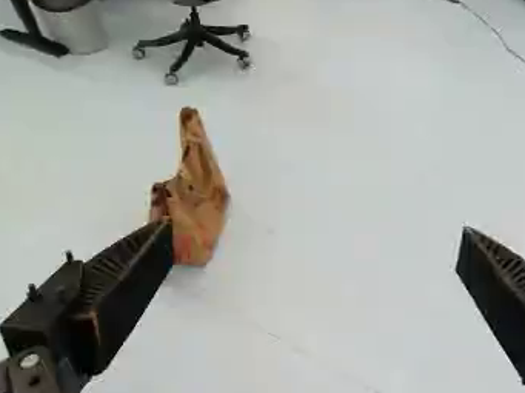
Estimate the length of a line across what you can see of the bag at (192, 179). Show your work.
Actual size ≈ 44.5 cm
Edges: (178, 264), (202, 120)
Apparent size = √((202 - 178)² + (264 - 120)²) = 146 px
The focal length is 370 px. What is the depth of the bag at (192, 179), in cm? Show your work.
Distance from the camera = focal length · actual size / apparent size = 370 · 44.5 / 146 = 112.8 cm
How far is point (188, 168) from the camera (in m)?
1.05
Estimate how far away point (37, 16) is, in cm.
215.8
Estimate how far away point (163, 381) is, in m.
0.88
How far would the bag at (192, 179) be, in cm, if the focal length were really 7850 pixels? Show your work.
Distance from the camera = focal length · actual size / apparent size = 7850 · 44.5 / 146 = 2392.6 cm
